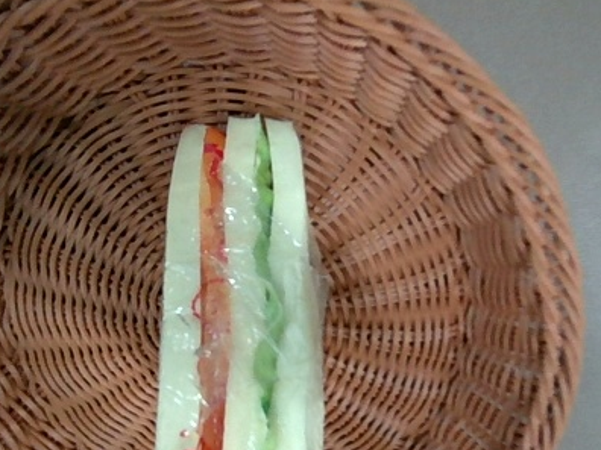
From where the picture was taken, the spot at 9,14 is about 21.5 centimetres away.
The distance from the camera to the spot at 187,399 comes out to 17.7 centimetres.
From the camera's viewpoint, the closer of the spot at 410,97 and the spot at 9,197 is the spot at 410,97.
Seen from the camera, of the spot at 223,34 and the spot at 248,429 the further one is the spot at 223,34.
The estimated distance from the spot at 223,34 to the spot at 316,361 is 13.0 centimetres.
Relative to the camera, the spot at 316,361 sits at a depth of 19.4 centimetres.
